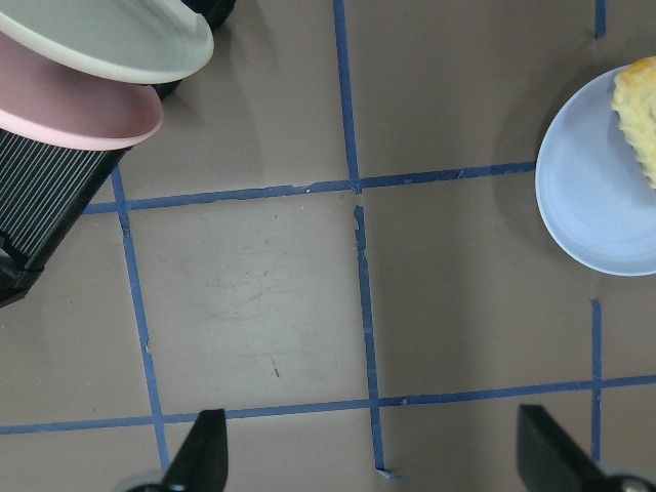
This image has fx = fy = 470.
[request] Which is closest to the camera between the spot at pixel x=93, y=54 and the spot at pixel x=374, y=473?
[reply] The spot at pixel x=93, y=54
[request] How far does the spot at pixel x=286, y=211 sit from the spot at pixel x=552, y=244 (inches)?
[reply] 10.8 in
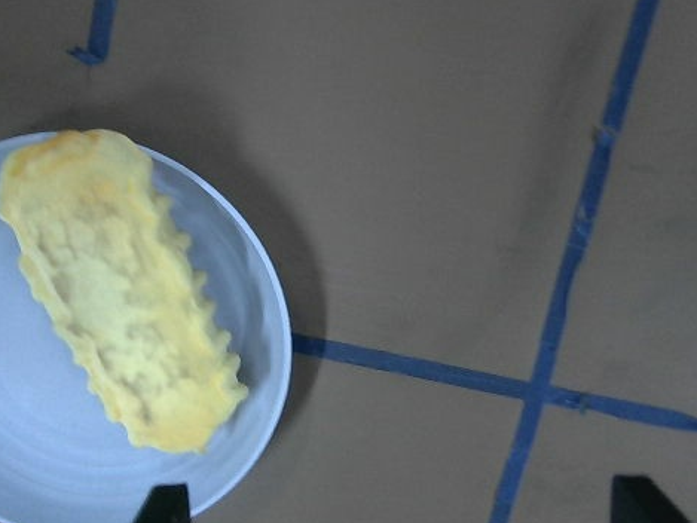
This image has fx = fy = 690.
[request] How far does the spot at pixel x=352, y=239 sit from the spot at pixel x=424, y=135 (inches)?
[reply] 2.4 in
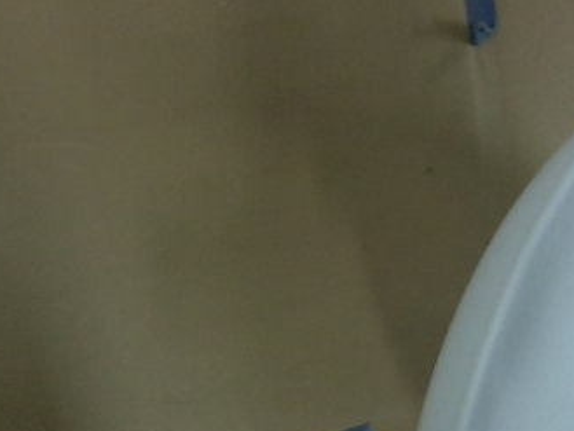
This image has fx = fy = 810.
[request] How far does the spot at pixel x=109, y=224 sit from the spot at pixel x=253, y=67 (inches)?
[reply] 2.3 in
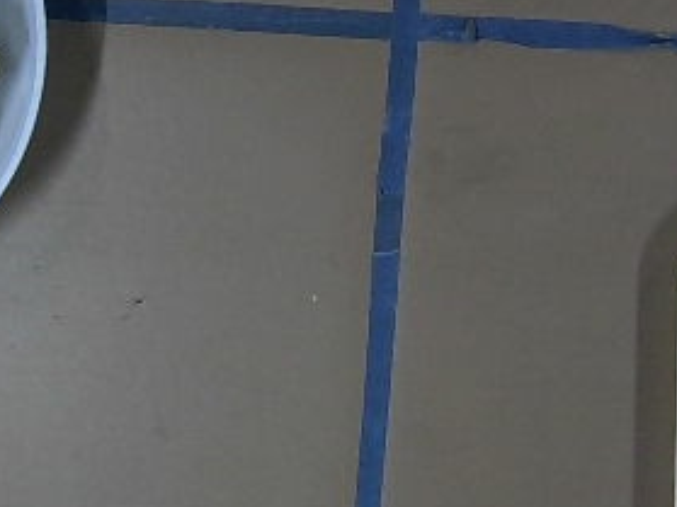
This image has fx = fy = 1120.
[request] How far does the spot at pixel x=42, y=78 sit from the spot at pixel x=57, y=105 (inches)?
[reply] 1.2 in
